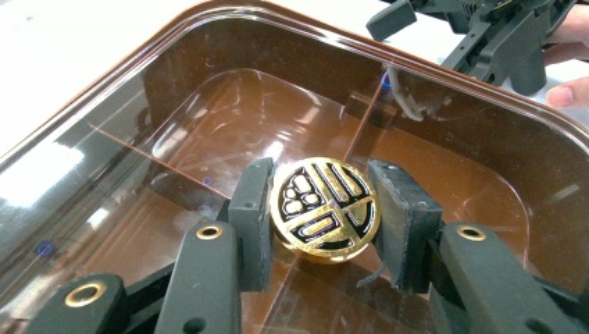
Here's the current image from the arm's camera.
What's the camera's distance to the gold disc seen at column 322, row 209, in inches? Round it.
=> 4 inches
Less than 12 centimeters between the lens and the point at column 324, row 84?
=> nope
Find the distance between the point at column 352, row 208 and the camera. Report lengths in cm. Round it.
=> 9 centimeters
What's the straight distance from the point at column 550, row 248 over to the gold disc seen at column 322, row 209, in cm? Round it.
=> 16 centimeters
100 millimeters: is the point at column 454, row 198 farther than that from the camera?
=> yep
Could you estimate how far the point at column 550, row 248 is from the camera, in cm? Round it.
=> 17 centimeters
